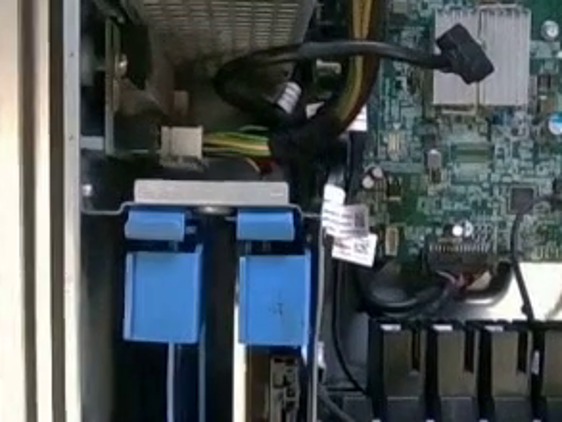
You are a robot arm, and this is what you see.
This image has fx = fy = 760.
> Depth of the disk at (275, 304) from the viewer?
Looking through the camera, the disk at (275, 304) is about 220 millimetres away.
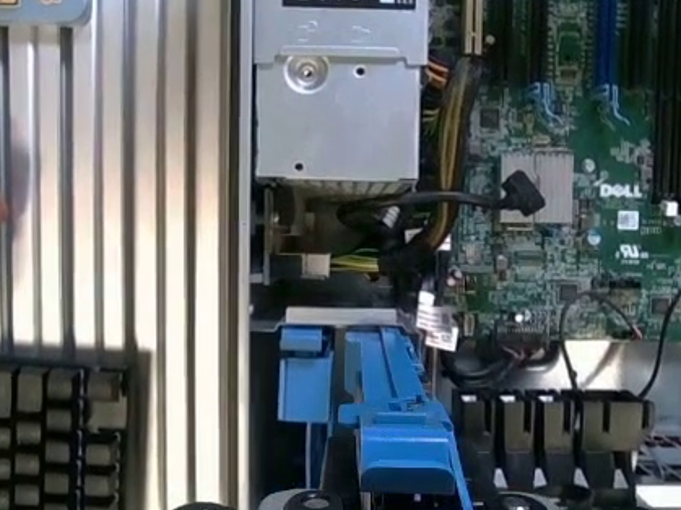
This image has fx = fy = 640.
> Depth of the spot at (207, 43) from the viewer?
Looking through the camera, the spot at (207, 43) is about 412 millimetres away.
